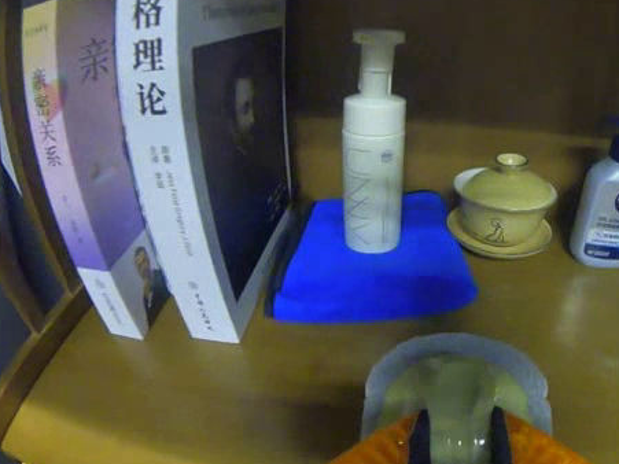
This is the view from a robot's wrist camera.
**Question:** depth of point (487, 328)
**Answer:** about 0.269 metres

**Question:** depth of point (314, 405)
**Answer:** about 0.234 metres

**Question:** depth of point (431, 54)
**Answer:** about 0.337 metres

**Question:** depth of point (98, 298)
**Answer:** about 0.274 metres

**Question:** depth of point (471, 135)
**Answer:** about 0.369 metres

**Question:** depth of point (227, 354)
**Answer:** about 0.276 metres

